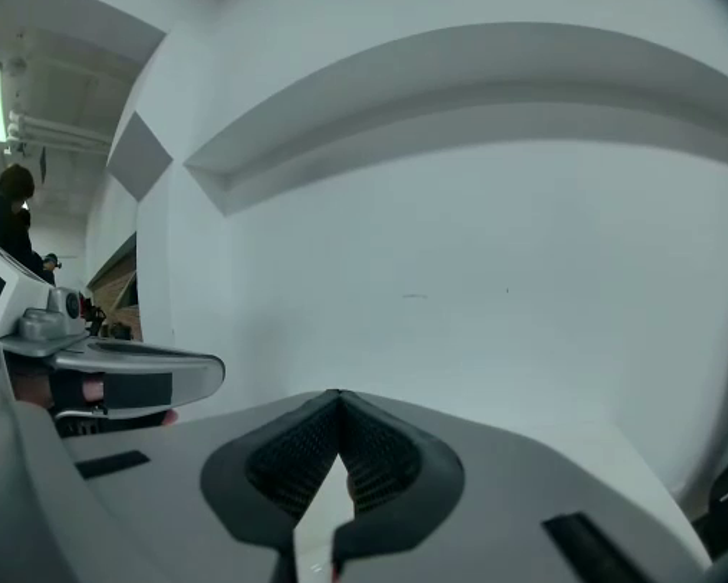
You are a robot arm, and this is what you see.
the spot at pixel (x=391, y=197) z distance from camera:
16.4 inches
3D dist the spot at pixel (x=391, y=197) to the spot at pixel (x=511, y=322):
13.1 inches
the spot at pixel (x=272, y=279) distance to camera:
21.4 inches
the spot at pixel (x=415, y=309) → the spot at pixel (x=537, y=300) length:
8.9 inches
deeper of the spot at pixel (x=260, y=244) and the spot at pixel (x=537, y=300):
the spot at pixel (x=260, y=244)
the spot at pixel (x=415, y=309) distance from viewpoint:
16.5 inches
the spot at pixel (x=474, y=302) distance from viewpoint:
14.9 inches
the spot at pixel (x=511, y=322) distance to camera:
14.0 inches
